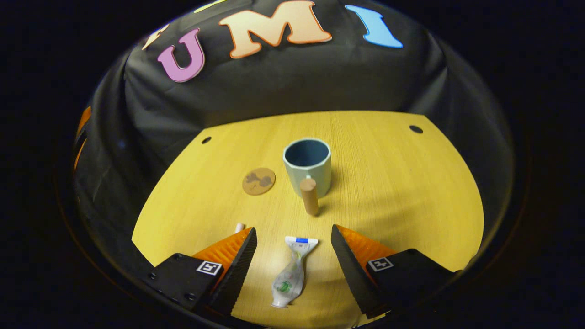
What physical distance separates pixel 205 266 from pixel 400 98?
707 millimetres

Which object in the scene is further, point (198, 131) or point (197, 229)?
point (198, 131)

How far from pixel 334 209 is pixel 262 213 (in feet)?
0.451

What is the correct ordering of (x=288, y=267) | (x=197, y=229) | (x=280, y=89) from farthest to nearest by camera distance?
(x=280, y=89)
(x=197, y=229)
(x=288, y=267)

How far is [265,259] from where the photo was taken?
199 millimetres

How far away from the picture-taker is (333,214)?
238 mm

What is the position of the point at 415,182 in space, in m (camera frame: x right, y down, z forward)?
(0.267, 0.035, 0.235)

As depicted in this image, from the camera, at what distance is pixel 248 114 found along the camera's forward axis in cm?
57.6

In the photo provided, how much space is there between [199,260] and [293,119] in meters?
0.542

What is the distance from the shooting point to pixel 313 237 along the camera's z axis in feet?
0.709

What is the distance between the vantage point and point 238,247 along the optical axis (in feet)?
0.316

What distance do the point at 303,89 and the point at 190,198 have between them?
21.57 inches

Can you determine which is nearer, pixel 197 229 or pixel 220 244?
pixel 220 244

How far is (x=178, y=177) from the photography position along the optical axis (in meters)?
0.416

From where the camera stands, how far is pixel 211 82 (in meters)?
0.429

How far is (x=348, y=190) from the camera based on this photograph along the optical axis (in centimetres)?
26.6

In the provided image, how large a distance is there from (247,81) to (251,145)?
0.294 m

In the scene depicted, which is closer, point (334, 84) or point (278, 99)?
point (334, 84)

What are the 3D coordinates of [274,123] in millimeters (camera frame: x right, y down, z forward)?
(-73, -197, 537)

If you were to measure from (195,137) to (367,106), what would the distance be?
2.744 ft

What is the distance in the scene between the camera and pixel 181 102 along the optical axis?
0.483m

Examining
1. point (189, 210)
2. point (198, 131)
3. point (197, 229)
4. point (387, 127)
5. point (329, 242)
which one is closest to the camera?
point (329, 242)

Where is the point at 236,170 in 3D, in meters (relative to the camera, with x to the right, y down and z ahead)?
(-0.155, 0.008, 0.376)
